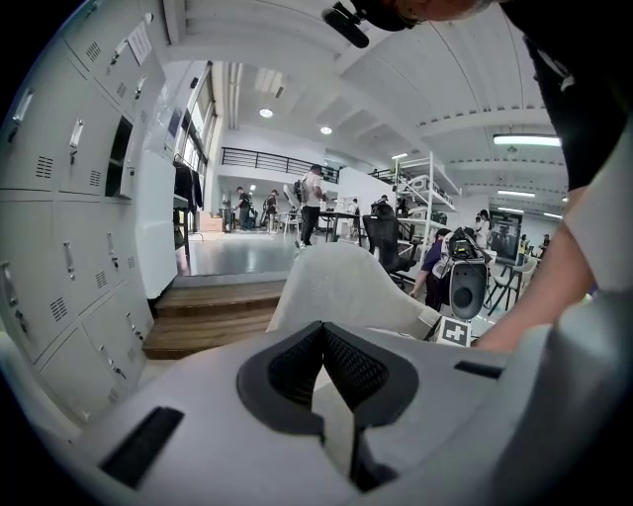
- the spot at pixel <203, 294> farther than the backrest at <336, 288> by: 0.65 m
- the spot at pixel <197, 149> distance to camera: 2.93 m
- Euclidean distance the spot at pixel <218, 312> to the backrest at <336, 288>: 1.07 m
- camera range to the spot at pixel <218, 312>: 0.98 m
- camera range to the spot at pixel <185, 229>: 1.59 m
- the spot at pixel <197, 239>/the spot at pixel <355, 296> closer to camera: the spot at pixel <355, 296>
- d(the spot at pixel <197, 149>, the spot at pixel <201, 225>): 2.18 m
